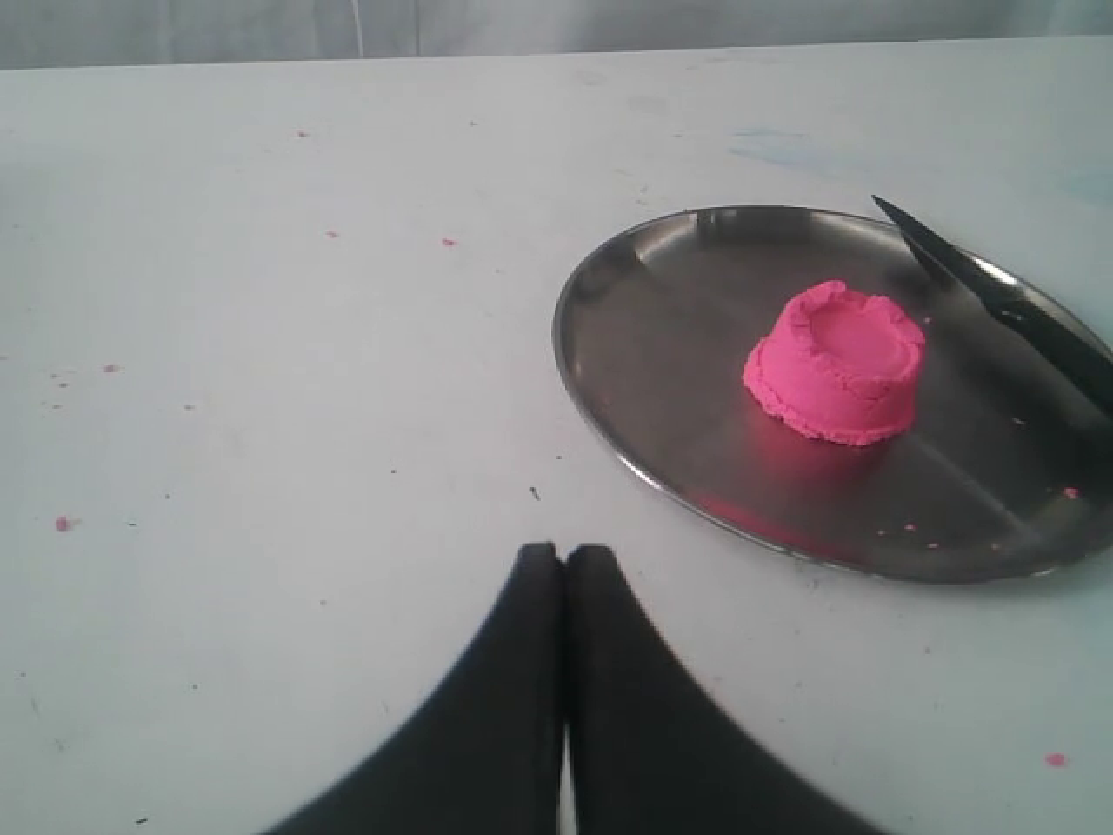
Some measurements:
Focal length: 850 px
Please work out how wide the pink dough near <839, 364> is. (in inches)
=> About 2.6 inches, judging by the image.
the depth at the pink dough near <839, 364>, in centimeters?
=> Close to 34.8 centimeters.
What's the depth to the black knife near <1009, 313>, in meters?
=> The black knife near <1009, 313> sits about 0.415 meters away.
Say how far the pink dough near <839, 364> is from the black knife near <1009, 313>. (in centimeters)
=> Around 12.5 centimeters.
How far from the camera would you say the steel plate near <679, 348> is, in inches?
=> The depth is 15.7 inches.
